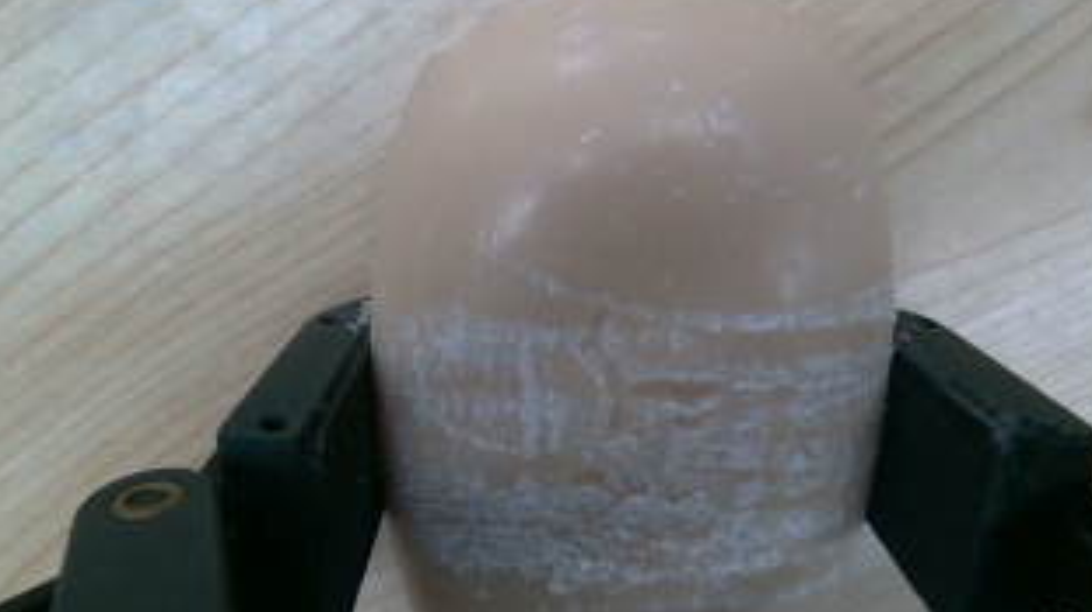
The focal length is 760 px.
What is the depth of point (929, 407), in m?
0.08
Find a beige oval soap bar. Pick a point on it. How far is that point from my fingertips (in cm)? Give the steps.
Where the fingertips would meet: at (607, 356), depth ≈ 11.2 cm
Beige oval soap bar: at (635, 299), depth ≈ 7.0 cm
Ahead = object depth - fingertip depth = 7.0 - 11.2 = -4.2 cm
Right of the fingertips ≈ -0.1 cm
Down from the fingertips ≈ -0.6 cm
Total distance = √(ahead² + right² + down²) = √((-4.2)² + (-0.1)² + (-0.6)²) = 4.2 cm
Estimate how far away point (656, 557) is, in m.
0.07
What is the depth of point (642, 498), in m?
0.07
